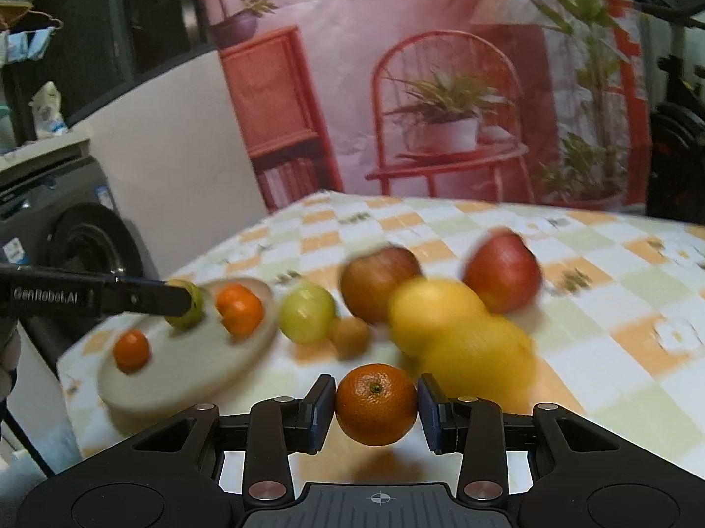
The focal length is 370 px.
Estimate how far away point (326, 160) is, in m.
0.879
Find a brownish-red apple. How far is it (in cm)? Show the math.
Pixel: (380, 282)
Edges: (351, 312), (400, 246)
Size in the image = sqrt((400 - 351)**2 + (312 - 246)**2) = 82 px
True size ~ 6.2 cm
Distance = focal length * true size / size in the image = 370 * 6.2 / 82 = 28.0 cm
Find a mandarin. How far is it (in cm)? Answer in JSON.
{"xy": [376, 405], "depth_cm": 13.0}
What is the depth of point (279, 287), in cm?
39.6
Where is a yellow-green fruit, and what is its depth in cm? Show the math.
Pixel: (307, 313)
Edges: (296, 343), (317, 284)
Size in the image = sqrt((317 - 296)**2 + (343 - 284)**2) = 63 px
True size ~ 4.8 cm
Distance = focal length * true size / size in the image = 370 * 4.8 / 63 = 28.2 cm
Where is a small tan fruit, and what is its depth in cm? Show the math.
Pixel: (349, 336)
Edges: (329, 338), (372, 338)
Size in the image = 372 - 329 = 43 px
True size ~ 3.1 cm
Distance = focal length * true size / size in the image = 370 * 3.1 / 43 = 26.7 cm
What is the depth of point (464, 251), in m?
0.374
